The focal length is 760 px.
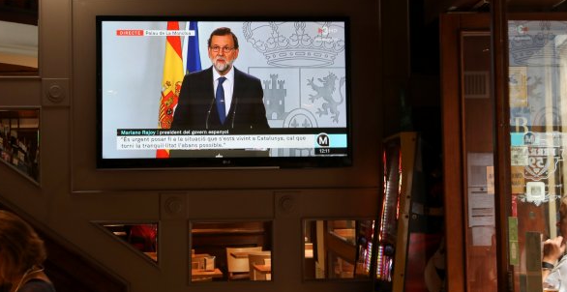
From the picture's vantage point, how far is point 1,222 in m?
2.75

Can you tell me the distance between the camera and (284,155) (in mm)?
5864

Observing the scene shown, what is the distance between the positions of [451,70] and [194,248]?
2.34 metres

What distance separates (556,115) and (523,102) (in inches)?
16.2

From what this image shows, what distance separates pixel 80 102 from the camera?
19.0 feet

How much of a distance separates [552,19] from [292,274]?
290 cm

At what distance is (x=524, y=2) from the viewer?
13.8 feet

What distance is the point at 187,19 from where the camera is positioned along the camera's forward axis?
230 inches

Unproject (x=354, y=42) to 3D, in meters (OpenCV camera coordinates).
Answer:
(0.56, -0.82, 6.04)

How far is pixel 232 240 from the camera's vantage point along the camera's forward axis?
19.3 feet

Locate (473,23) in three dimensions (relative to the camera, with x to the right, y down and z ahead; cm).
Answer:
(132, -85, 531)

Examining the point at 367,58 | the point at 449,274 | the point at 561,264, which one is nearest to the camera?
the point at 561,264

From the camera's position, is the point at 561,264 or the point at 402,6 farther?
the point at 402,6

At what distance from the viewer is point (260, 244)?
19.4ft

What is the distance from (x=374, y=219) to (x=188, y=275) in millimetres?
1502

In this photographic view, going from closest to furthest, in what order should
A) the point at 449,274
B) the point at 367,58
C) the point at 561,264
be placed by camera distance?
the point at 561,264 → the point at 449,274 → the point at 367,58

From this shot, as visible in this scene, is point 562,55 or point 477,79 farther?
point 477,79

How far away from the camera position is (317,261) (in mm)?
5961

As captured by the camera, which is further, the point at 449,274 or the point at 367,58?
the point at 367,58

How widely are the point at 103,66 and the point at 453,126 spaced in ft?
8.65

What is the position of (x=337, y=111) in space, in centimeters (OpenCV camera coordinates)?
(42, -27, 593)

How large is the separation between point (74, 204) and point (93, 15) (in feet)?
4.77

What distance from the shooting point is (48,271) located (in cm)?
543
